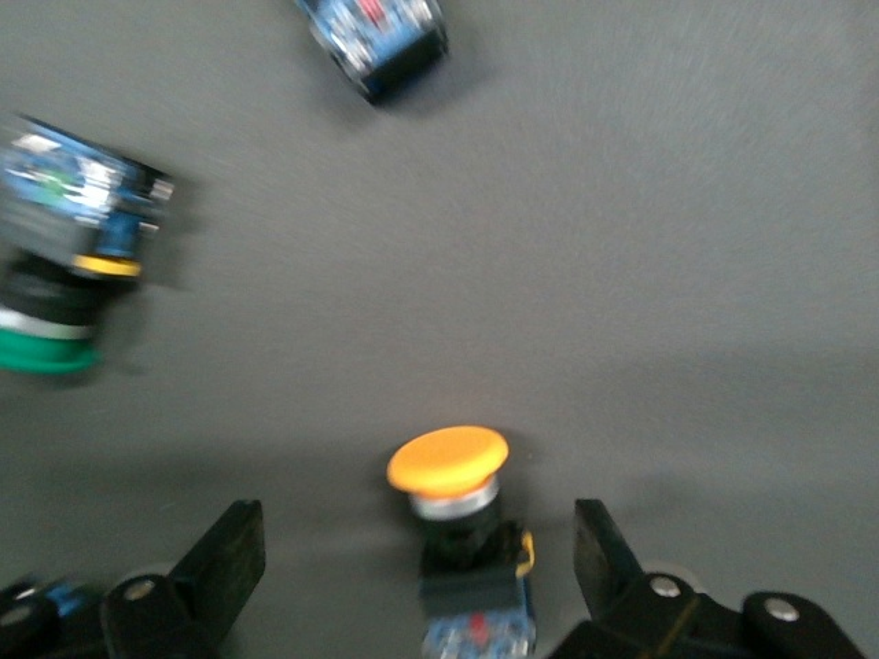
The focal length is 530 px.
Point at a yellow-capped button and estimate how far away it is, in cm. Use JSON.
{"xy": [447, 463], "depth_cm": 17.8}
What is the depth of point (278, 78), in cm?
18.5
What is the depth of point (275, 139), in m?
0.187
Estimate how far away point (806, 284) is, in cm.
17.9
